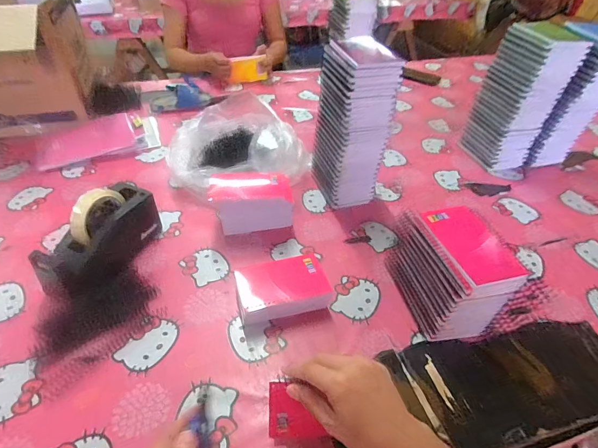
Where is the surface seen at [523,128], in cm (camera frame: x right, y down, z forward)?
(52.3, -22.4, 85.1)

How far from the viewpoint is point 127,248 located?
1.928 ft

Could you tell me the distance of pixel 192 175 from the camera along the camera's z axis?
2.349 ft

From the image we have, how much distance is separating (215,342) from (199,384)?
6.1 cm

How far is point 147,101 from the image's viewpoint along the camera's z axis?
3.465 ft

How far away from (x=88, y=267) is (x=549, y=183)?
0.996 m

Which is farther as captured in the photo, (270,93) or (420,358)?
(270,93)

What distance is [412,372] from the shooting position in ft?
1.616

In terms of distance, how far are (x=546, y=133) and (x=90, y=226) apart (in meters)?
0.956

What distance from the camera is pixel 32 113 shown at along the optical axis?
890mm

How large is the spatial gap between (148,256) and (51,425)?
0.906 feet

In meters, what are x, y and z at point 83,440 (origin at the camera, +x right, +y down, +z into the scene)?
(-0.255, 0.257, 0.403)

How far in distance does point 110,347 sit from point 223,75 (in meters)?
0.978

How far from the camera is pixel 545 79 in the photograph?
0.775 meters

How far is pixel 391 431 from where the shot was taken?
0.317m

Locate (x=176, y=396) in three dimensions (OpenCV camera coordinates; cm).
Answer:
(-16.0, 22.4, 44.9)

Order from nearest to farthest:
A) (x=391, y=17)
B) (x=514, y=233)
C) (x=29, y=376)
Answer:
(x=29, y=376), (x=514, y=233), (x=391, y=17)

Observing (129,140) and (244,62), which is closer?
(129,140)

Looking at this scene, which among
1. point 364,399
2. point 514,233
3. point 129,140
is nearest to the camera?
point 364,399

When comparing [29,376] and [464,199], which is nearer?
[29,376]

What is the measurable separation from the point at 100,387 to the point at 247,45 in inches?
53.29

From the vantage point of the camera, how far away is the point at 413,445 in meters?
0.315

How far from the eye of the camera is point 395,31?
8.399 feet
